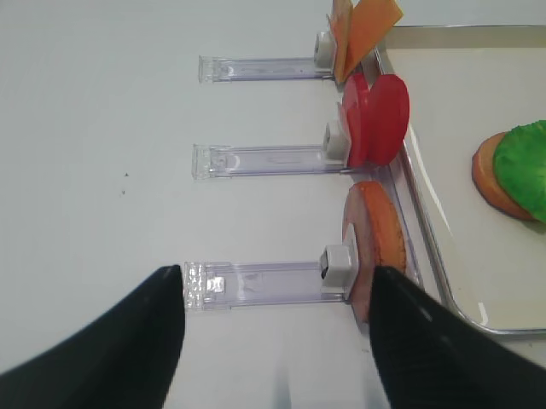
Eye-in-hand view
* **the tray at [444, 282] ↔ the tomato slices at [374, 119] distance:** 14.2 centimeters.
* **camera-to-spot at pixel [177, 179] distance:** 39.2 centimeters.
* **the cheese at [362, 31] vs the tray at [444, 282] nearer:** The tray.
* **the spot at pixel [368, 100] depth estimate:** 34.8 centimeters.
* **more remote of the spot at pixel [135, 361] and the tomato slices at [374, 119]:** The tomato slices at [374, 119].
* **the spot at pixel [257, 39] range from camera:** 52.2 centimeters.
